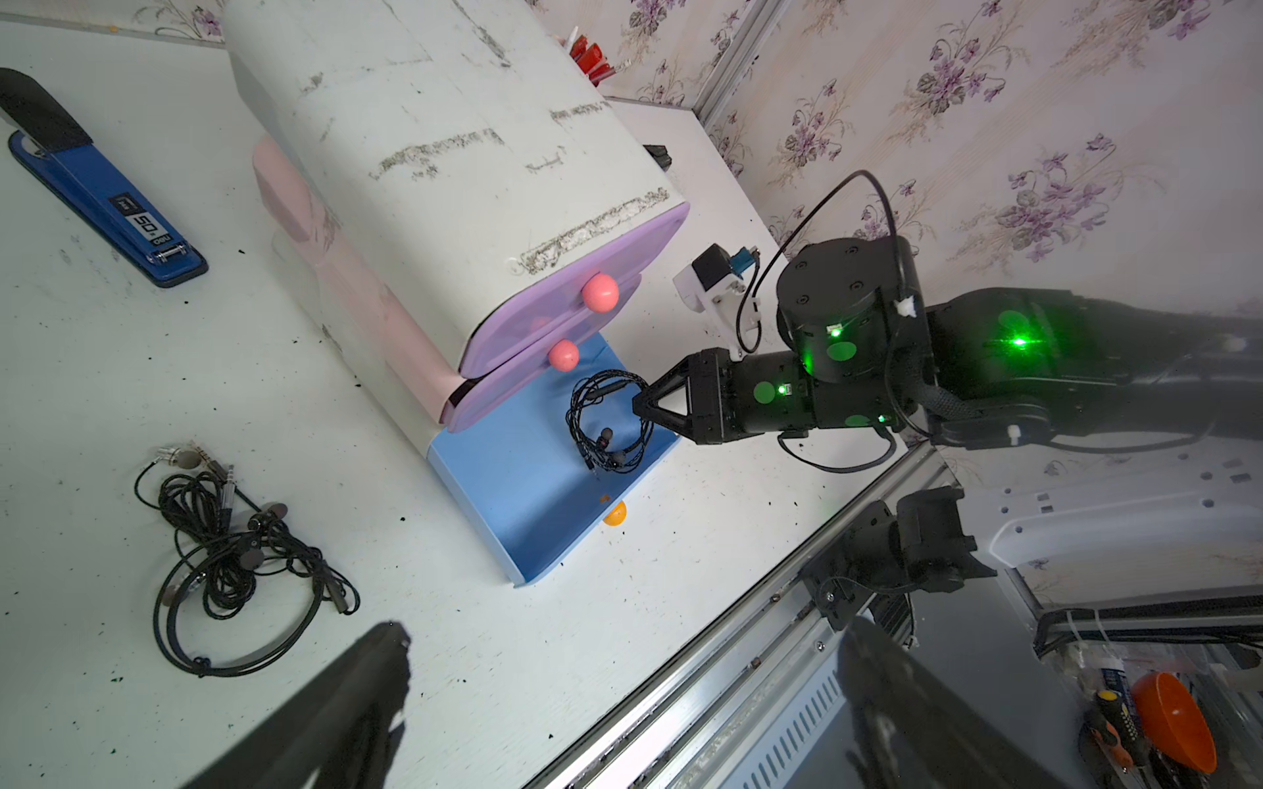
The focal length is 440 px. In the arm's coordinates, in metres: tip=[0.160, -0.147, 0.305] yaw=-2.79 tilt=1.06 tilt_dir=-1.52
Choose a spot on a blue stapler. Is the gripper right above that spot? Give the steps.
Blue stapler: pixel (151, 234)
Spot straight below the gripper: (439, 655)
Offset right in the picture ≈ -0.252 m
Offset up in the picture ≈ 0.252 m
Picture right, in the arm's axes = (cos(yaw), sin(yaw)) = (cos(-2.79), sin(-2.79)) = (-0.939, -0.344)
Picture up, in the arm's axes = (-sin(yaw), cos(yaw)) = (0.344, -0.939)
Move = offset right × picture right + offset up × picture up = -0.252 × (-0.939, -0.344) + 0.252 × (0.344, -0.939) = (0.323, -0.150) m
New position = tip + move = (0.160, -0.147) + (0.323, -0.150) = (0.483, -0.297) m
Length of the move = √(0.323² + (-0.150)²) = 0.356 m
Lined up (within 0.02 m)? 0.356 ≥ 0.02, so no
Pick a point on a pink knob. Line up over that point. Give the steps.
Pink knob: pixel (602, 288)
Spot straight below the gripper: (439, 655)
Offset right in the picture ≈ 0.036 m
Offset up in the picture ≈ 0.182 m
Picture right, in the arm's axes = (cos(yaw), sin(yaw)) = (cos(-2.79), sin(-2.79)) = (-0.939, -0.344)
Picture up, in the arm's axes = (-sin(yaw), cos(yaw)) = (0.344, -0.939)
Move = offset right × picture right + offset up × picture up = 0.036 × (-0.939, -0.344) + 0.182 × (0.344, -0.939) = (0.029, -0.183) m
New position = tip + move = (0.160, -0.147) + (0.029, -0.183) = (0.189, -0.330) m
Length of the move = √(0.029² + (-0.183)²) = 0.185 m
Already lined up (within 0.02 m)? 0.185 ≥ 0.02, so no
